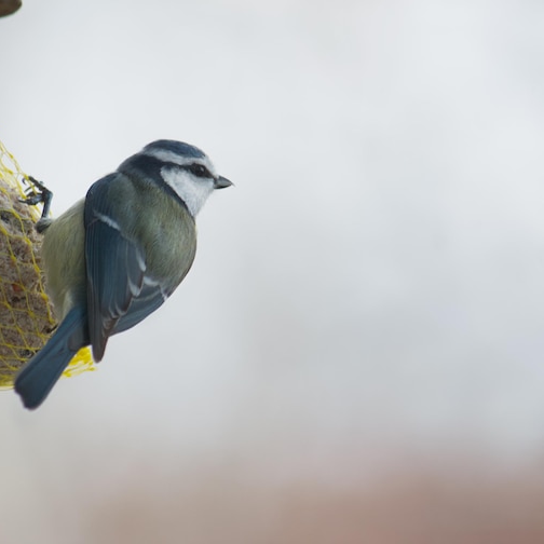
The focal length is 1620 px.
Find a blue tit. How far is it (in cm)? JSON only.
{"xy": [118, 253], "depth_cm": 54.3}
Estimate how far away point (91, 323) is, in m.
0.517
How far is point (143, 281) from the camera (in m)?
0.547
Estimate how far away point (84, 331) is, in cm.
51.9
